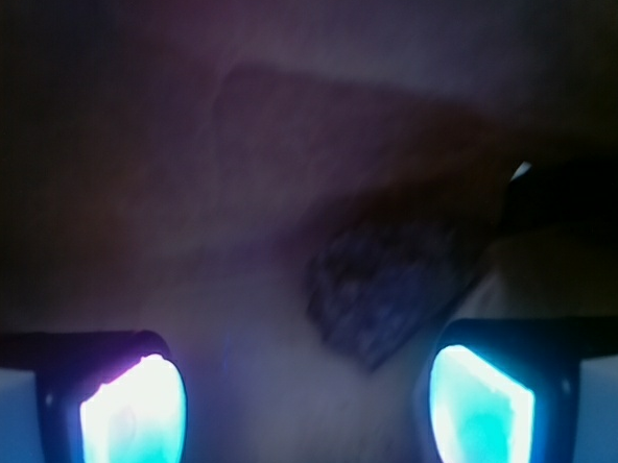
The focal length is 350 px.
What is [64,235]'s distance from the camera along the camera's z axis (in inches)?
3.56

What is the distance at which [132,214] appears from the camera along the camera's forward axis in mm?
94

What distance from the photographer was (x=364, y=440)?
8.3 cm

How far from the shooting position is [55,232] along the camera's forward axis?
9.0 cm

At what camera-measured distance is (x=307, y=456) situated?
0.267ft
